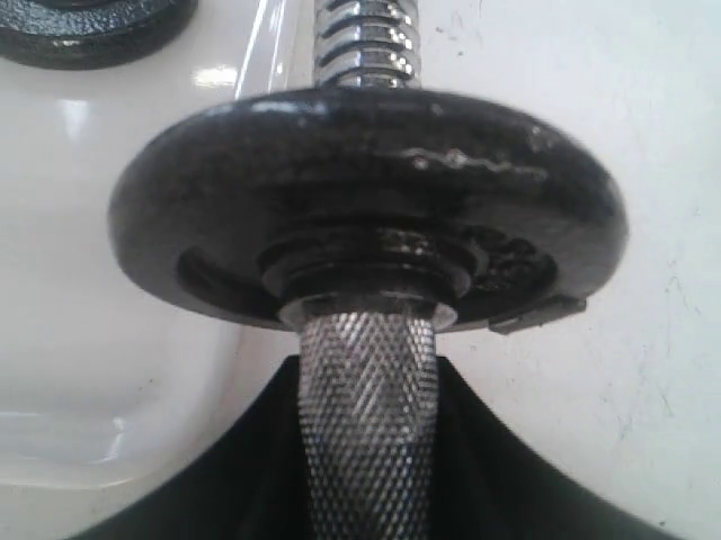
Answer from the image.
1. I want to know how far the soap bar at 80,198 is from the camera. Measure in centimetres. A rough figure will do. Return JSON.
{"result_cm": null}
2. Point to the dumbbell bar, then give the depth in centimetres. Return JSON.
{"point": [366, 440], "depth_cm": 8}
